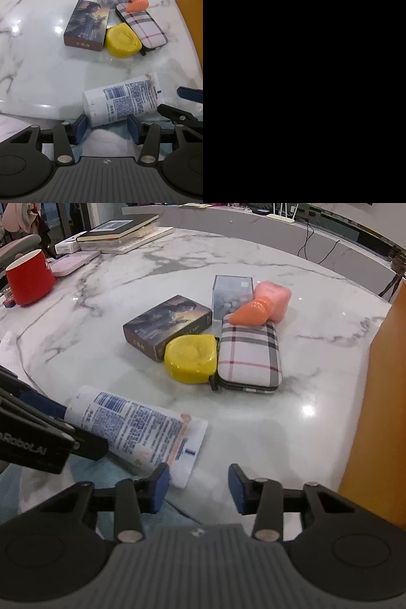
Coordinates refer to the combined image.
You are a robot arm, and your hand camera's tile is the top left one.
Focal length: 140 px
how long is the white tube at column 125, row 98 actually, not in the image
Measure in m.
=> 0.085 m
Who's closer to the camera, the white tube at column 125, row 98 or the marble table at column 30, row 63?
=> The white tube
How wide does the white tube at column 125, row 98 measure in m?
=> 0.040 m
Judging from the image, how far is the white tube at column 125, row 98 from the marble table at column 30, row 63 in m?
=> 0.132 m
